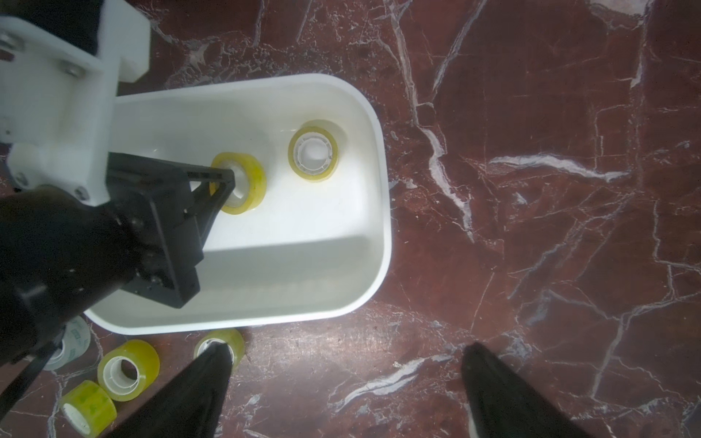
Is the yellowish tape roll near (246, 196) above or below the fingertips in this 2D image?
Above.
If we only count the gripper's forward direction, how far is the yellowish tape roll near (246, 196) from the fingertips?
Approx. 13.3 centimeters.
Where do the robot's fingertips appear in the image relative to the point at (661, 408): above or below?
Above.
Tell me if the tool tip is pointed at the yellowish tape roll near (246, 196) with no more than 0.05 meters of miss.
Nope.
